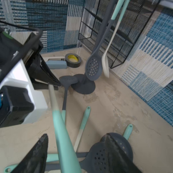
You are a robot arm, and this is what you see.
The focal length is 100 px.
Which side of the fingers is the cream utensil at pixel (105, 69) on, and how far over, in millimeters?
My estimate is 115 mm to the right.
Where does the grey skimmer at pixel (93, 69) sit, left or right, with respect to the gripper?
Hmm, right.
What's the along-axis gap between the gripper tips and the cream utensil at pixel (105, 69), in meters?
0.328 m more.
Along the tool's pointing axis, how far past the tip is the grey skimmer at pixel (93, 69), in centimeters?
The grey skimmer at pixel (93, 69): 34.9 cm.
